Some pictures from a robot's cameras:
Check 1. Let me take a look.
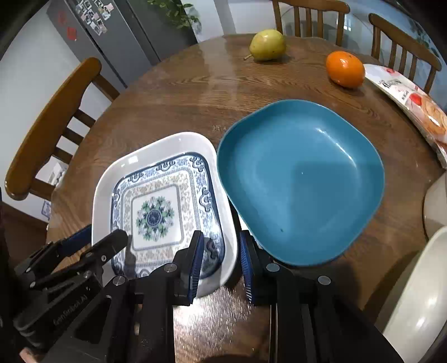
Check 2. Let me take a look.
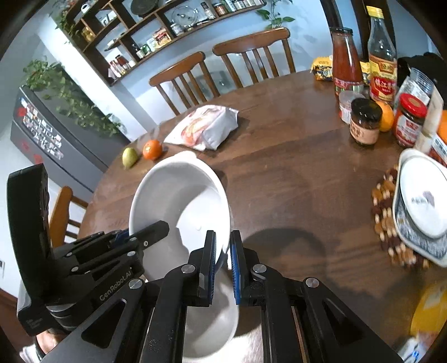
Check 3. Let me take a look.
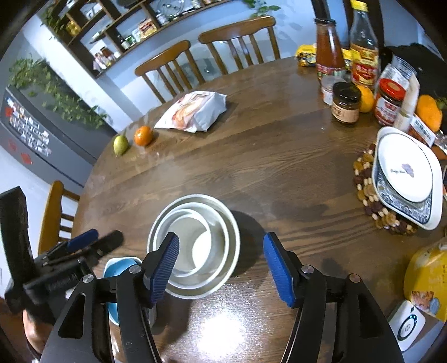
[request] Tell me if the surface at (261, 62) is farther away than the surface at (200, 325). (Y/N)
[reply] Y
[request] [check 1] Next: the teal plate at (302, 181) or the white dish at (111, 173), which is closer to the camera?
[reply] The teal plate is closer to the camera.
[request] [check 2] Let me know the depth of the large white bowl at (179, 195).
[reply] Somewhere near 180 millimetres.
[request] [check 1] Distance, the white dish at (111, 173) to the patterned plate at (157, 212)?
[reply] About 82 millimetres apart.
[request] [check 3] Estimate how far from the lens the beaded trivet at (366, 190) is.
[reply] 182 millimetres, roughly.
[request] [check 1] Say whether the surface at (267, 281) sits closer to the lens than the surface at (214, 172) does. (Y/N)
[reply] Y
